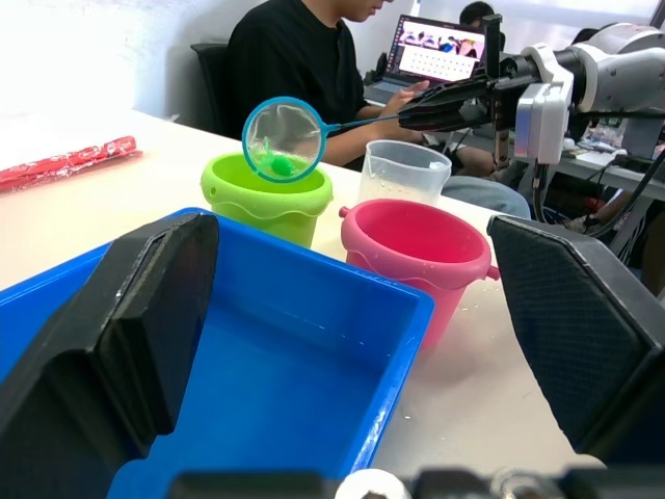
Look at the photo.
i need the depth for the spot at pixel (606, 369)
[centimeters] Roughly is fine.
6 cm from the camera.
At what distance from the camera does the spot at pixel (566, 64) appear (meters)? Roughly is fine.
About 0.31 m.
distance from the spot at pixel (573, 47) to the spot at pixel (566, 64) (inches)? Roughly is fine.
Around 1 in, point to point.
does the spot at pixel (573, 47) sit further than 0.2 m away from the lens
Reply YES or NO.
YES
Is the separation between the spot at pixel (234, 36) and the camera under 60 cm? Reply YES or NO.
NO
